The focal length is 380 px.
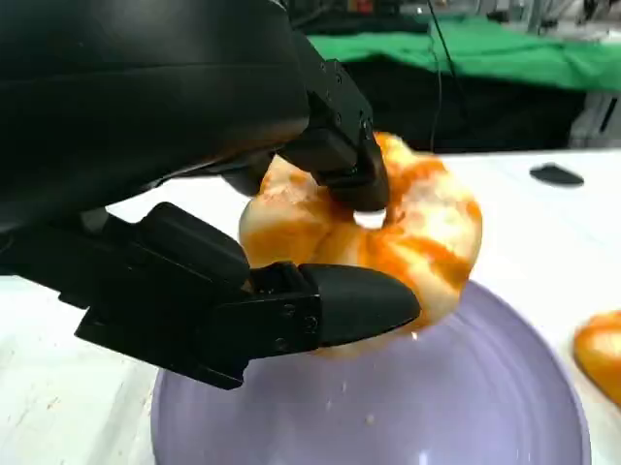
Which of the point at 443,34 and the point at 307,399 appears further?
the point at 443,34

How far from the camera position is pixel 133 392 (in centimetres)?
20.6

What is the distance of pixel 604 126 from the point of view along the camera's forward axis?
74.1cm

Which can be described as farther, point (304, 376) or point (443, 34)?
point (443, 34)

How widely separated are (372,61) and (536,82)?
0.304m

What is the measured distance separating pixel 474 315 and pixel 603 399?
75 millimetres

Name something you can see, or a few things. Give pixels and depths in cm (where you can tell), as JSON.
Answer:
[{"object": "lilac plate", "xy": [466, 397], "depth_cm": 19.7}, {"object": "orange-and-white ring-shaped bread", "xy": [427, 233]}]

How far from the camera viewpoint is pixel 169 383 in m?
0.184

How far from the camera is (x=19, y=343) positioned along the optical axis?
0.235m

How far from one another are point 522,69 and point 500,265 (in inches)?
21.32

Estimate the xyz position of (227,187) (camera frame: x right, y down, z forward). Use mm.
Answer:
(-99, -53, 430)

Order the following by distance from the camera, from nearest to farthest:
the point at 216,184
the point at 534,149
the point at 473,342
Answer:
the point at 473,342
the point at 216,184
the point at 534,149

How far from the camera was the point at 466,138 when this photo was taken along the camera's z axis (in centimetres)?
73.8

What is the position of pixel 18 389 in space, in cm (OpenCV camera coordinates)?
(-16.2, 8.6, 20.6)

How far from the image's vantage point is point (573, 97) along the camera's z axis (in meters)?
0.710

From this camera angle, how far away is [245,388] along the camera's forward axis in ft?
0.658

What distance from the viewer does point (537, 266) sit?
0.306 meters

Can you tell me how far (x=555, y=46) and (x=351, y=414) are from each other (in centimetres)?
81.7
